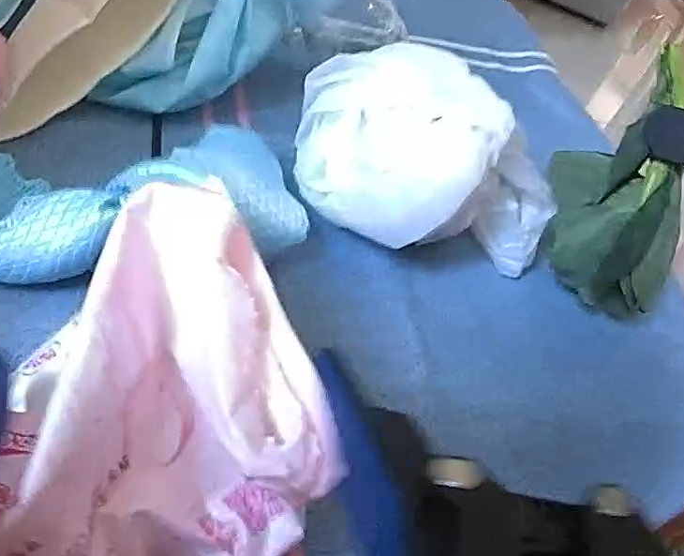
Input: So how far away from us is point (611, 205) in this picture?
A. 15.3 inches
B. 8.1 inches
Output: B.
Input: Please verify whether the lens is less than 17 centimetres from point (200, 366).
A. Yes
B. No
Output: A.
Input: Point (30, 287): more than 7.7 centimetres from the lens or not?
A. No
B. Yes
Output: B.
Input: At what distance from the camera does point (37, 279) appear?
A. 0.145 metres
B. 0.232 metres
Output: A.
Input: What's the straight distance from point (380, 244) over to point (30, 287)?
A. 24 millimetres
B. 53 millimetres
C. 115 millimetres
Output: C.
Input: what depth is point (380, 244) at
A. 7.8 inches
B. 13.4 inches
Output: A.
